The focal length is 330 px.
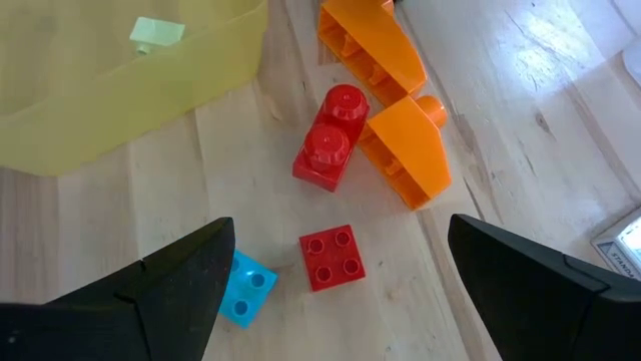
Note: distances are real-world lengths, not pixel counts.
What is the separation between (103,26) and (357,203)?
9.34 inches

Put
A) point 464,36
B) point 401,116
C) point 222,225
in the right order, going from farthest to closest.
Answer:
point 464,36, point 401,116, point 222,225

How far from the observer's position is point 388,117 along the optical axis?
0.685 ft

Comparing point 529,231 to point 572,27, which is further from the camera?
point 572,27

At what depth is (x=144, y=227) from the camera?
203mm

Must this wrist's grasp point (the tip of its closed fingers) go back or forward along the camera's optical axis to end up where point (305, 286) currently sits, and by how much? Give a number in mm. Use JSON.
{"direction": "forward", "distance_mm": 90}

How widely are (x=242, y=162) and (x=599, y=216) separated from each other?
0.842 ft

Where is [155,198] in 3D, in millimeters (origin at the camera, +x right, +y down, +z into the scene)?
(-105, 12, 210)

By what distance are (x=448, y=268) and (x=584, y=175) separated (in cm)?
13.5

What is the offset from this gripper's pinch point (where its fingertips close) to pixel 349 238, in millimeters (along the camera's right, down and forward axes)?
(7, 16, 80)

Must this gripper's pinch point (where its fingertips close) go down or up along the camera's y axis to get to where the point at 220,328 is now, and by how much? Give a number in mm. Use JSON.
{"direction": "down", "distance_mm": 67}

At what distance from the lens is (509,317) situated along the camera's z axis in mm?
80

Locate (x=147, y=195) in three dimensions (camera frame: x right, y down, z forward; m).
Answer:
(-0.111, 0.010, 0.210)

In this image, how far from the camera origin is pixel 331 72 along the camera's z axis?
0.255m

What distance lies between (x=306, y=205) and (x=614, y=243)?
20.3cm

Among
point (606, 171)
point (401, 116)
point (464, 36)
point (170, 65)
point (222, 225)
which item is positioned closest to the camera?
point (222, 225)

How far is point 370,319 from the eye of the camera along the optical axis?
19.6 centimetres

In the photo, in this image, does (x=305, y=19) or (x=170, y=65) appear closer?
(x=170, y=65)

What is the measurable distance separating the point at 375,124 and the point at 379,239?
74mm

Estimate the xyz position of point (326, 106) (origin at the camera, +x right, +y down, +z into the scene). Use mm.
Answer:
(5, -46, 208)

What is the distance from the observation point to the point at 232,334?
18.6 centimetres

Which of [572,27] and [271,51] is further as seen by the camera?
[572,27]

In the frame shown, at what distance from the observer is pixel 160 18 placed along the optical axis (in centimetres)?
25.9

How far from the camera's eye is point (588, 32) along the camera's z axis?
295mm

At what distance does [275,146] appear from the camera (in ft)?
0.753

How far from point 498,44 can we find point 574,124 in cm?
9.1

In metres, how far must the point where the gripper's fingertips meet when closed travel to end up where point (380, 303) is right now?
0.110
